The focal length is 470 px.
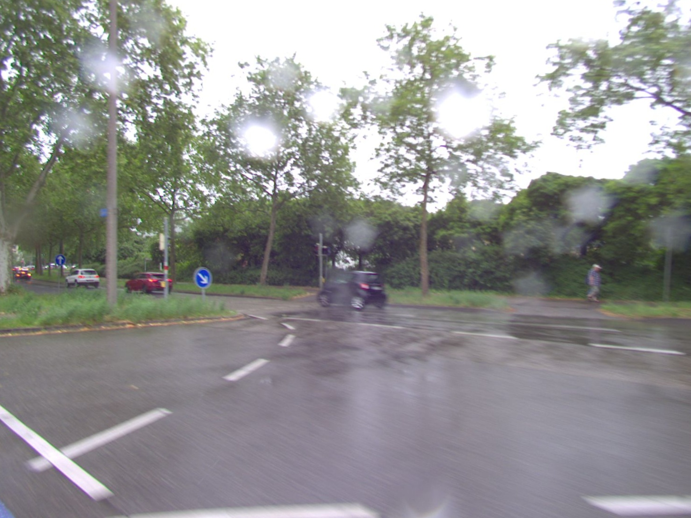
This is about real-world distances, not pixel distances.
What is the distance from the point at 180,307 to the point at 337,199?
541 inches

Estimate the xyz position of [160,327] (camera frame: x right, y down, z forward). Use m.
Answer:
(-5.13, 1.84, 12.98)

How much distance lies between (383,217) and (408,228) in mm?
1769

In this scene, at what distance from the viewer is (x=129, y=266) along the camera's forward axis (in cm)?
6507

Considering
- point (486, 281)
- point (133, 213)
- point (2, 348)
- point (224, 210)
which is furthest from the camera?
point (133, 213)

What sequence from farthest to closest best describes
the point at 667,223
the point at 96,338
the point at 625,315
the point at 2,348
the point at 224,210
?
the point at 224,210 > the point at 667,223 > the point at 625,315 > the point at 96,338 > the point at 2,348

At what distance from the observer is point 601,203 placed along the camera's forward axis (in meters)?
23.2

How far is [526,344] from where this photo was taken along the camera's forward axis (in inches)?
928

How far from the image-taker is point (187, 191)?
132 ft

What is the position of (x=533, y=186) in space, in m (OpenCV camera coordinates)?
(9.90, -3.71, 24.62)

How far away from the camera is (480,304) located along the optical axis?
726 inches

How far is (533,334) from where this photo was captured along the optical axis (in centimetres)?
2367

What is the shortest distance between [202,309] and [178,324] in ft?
4.59

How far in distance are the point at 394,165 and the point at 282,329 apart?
13003mm

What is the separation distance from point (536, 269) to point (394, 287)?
31.9 feet

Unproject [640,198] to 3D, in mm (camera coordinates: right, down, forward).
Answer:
(13015, -2589, 20663)

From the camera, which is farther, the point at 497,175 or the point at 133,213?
the point at 133,213

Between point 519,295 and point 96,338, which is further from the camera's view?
point 519,295

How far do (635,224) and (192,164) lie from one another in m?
30.0

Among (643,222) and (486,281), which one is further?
(486,281)

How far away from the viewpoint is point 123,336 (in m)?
12.6

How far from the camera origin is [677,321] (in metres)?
14.0

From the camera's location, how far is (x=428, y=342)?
21.0 meters
